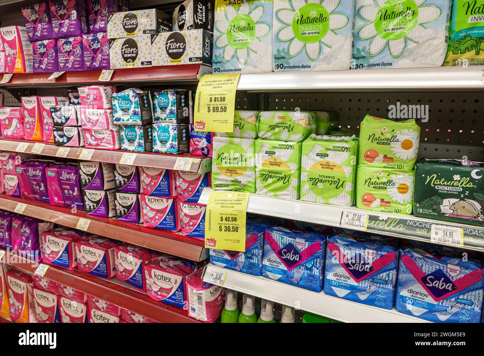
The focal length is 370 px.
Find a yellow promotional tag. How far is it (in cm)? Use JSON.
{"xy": [226, 220], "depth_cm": 88.5}
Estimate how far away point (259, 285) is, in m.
0.908
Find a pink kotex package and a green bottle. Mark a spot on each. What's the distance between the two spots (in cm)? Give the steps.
Pink kotex package: at (204, 298), depth ≈ 98.8 cm
Green bottle: at (230, 308), depth ≈ 100.5 cm
Difference across the image ≈ 7.6 cm
Depth difference = 100.5 - 98.8 = 1.7 cm
Straight-line distance = sqrt(difference across the image^2 + depth difference^2) = sqrt(7.6^2 + 1.7^2) = 7.8 cm
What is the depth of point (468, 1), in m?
0.677
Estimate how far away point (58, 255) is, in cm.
128.2
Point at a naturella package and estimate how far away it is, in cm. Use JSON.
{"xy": [329, 169], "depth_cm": 80.8}
